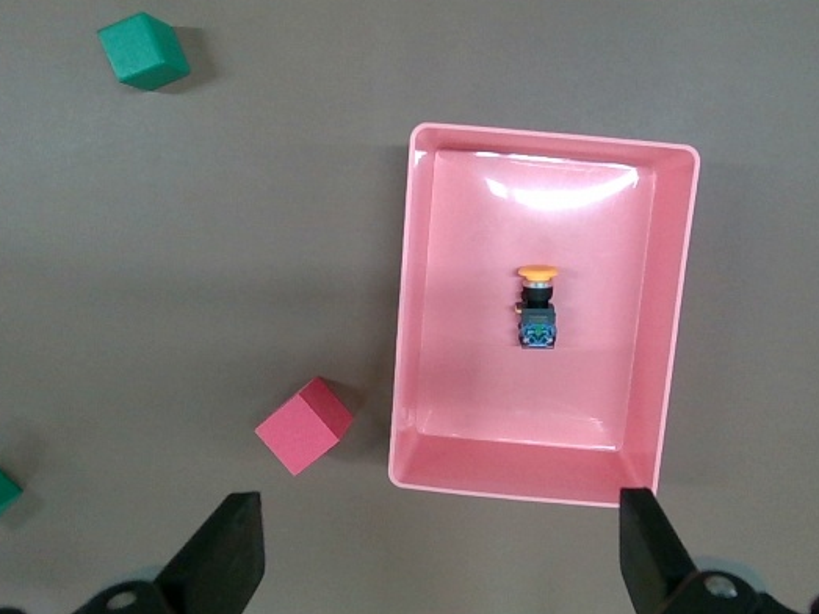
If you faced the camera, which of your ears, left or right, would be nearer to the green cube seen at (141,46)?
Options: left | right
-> right
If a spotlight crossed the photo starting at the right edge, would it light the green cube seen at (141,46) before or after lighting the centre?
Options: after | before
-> after
